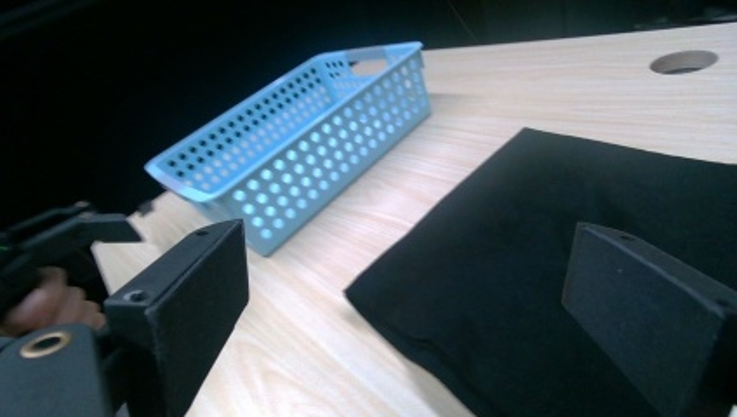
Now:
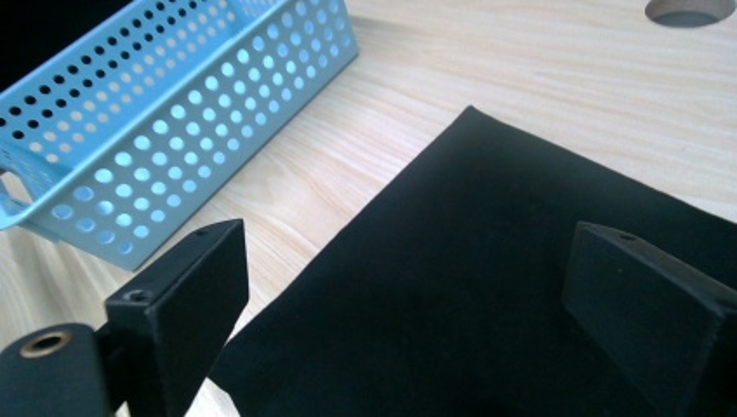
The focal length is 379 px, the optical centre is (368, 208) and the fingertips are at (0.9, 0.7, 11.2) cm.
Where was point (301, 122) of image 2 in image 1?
[391, 156]
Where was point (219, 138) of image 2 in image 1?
[325, 169]
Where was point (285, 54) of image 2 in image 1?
[372, 116]
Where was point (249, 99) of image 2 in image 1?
[346, 144]
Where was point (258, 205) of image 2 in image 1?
[365, 207]
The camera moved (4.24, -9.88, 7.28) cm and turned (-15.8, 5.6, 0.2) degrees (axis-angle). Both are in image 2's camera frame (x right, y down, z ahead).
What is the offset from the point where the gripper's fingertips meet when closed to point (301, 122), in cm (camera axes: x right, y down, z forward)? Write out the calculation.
Match in image 1: (391, 156)
Lens distortion: small
With the camera's turn undone = (391, 156) rotated by (15.8, -5.6, -0.2) degrees = (354, 42)
Disparity in y = 42 − 122 = -80 px
Pixels from centre = 42 − 208 = -166 px
Depth = (focal length × move down − pixels from centre × move ahead) / disparity = (379 × (-9.88) − (-166) × 7.28) / (-80) = (-3744.52 − (-1208.48)) / (-80) = -2536.04 / (-80) = 31.7 cm
Right of the camera = (x − centre x) × depth / focal length = (301 − 368) × 31.7 / 379 = -5.6 cm
Down from the camera = (y − centre y) × depth / focal length = (122 − 208) × 31.7 / 379 = -7.2 cm
From the fingertips = (right, down, depth) − fingertips = (-5.6, -7.2, 31.7) − (0.9, 0.7, 11.2) = (-6.5, -7.9, 20.5) cm
Between the fingers? no
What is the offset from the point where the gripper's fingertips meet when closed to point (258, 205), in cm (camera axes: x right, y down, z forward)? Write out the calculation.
Match in image 1: (365, 207)
Lens distortion: small
With the camera's turn undone = (365, 207) rotated by (15.8, -5.6, -0.2) degrees = (327, 99)
Disparity in y = 99 − 205 = -106 px
Pixels from centre = 99 − 208 = -109 px
Depth = (focal length × move down − pixels from centre × move ahead) / disparity = (379 × (-9.88) − (-109) × 7.28) / (-106) = (-3744.52 − (-793.52)) / (-106) = -2951 / (-106) = 27.8 cm
Right of the camera = (x − centre x) × depth / focal length = (258 − 368) × 27.8 / 379 = -8.1 cm
Down from the camera = (y − centre y) × depth / focal length = (205 − 208) × 27.8 / 379 = -0.2 cm
From the fingertips = (right, down, depth) − fingertips = (-8.1, -0.2, 27.8) − (0.9, 0.7, 11.2) = (-9.0, -0.9, 16.6) cm
Between the fingers? no
